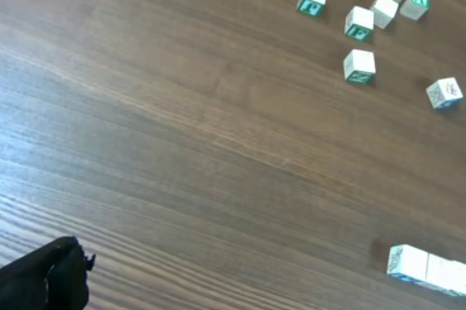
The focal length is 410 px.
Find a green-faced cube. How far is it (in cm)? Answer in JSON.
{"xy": [358, 24], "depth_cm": 55.1}
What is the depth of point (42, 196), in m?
0.376
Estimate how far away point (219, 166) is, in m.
0.440
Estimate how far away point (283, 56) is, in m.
0.526
